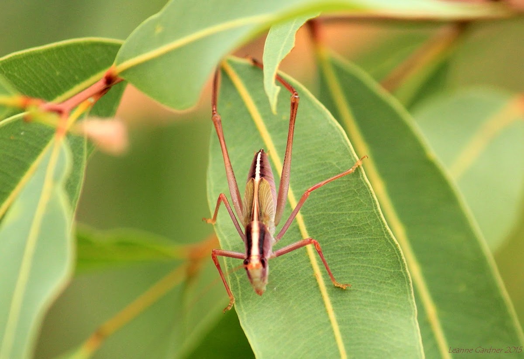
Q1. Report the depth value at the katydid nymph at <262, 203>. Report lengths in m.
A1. 0.112 meters

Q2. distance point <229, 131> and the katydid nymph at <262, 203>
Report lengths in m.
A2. 0.012 meters

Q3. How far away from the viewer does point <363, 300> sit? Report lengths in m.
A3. 0.097 meters

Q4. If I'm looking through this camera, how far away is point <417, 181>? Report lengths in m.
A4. 0.117 meters

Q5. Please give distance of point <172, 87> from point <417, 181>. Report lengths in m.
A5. 0.044 meters

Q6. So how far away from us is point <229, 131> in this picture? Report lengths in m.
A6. 0.109 meters

